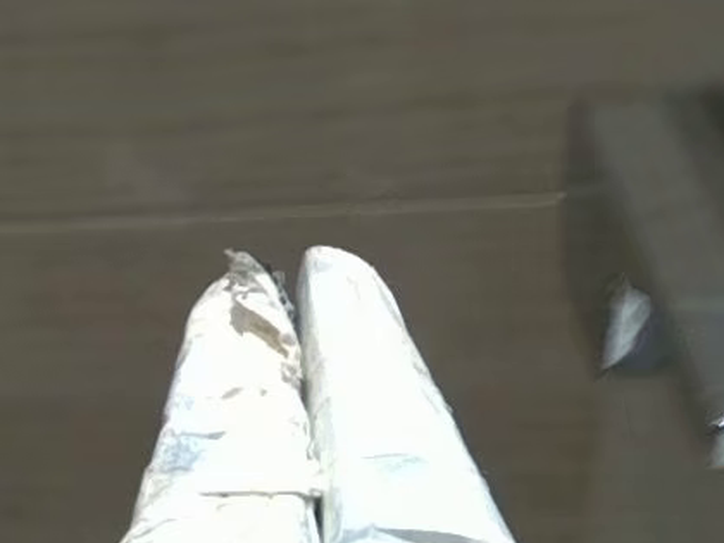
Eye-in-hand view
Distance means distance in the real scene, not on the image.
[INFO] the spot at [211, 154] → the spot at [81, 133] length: 4 cm
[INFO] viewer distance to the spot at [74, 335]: 42 cm
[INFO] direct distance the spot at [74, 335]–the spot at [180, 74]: 11 cm
